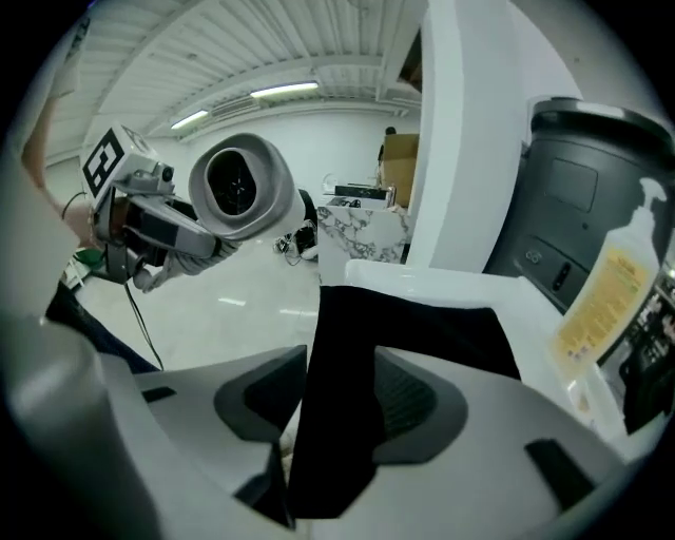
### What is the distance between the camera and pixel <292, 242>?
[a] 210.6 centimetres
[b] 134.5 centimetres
a

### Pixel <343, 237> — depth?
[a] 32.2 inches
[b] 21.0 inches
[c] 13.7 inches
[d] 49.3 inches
a

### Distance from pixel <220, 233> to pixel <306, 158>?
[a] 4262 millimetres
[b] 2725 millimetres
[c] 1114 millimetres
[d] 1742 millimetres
a

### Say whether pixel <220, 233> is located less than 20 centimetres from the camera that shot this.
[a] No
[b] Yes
b

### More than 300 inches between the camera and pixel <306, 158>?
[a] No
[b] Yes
a

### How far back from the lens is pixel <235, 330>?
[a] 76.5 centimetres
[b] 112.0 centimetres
b

